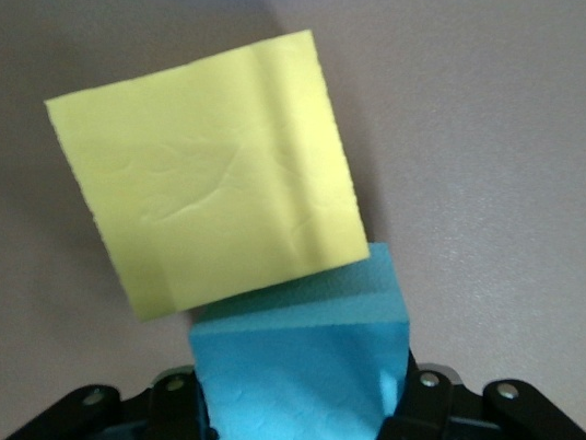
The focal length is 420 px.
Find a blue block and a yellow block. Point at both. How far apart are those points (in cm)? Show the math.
Blue block: at (301, 358), depth ≈ 11.2 cm
Yellow block: at (209, 163), depth ≈ 10.2 cm
Gap across the image ≈ 5.5 cm
Depth gap = 11.2 − 10.2 = 1.0 cm
Distance = √(gap across the image² + depth gap²) = √(5.5² + 1.0²) = 5.6 cm
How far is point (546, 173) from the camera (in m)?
0.172
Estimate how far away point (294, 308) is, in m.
0.119
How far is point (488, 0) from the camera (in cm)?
15.7
